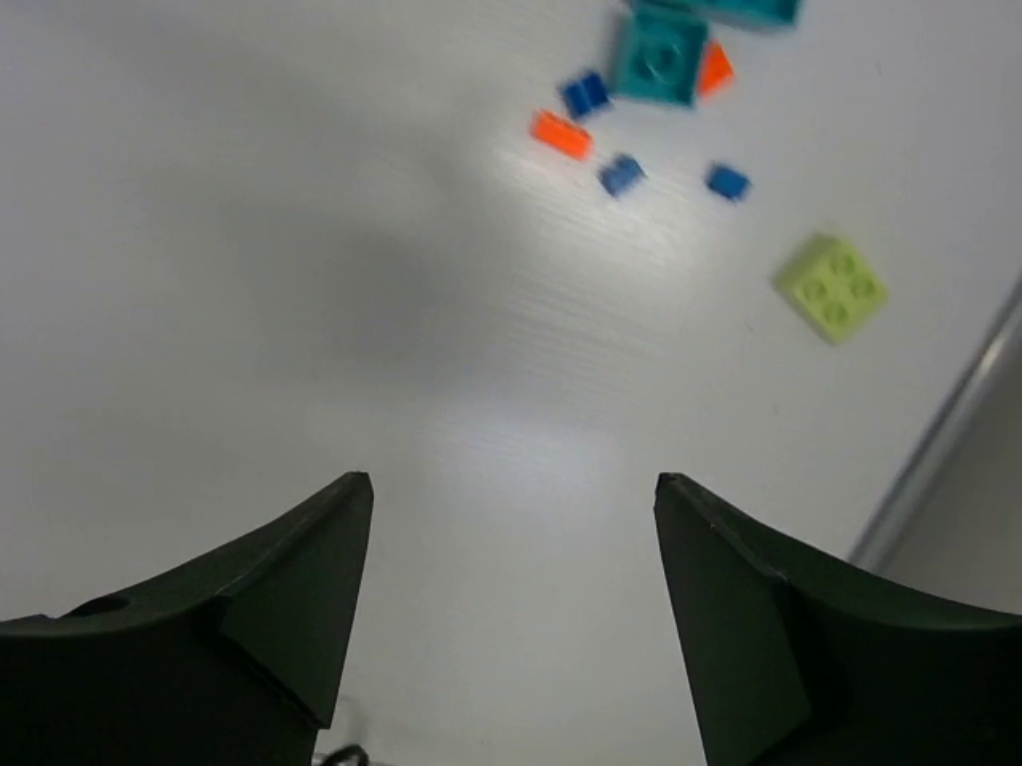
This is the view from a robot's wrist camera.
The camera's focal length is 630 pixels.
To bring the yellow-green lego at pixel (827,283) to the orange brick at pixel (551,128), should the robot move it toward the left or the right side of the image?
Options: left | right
left
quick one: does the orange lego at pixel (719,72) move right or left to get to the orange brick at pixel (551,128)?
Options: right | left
left
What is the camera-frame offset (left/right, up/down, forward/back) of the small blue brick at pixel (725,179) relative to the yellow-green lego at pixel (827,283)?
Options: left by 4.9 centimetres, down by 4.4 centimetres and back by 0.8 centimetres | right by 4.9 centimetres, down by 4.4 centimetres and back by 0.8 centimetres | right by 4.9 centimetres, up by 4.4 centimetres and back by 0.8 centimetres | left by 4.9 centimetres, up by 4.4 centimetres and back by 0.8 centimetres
left by 4.9 centimetres, up by 4.4 centimetres and back by 0.8 centimetres
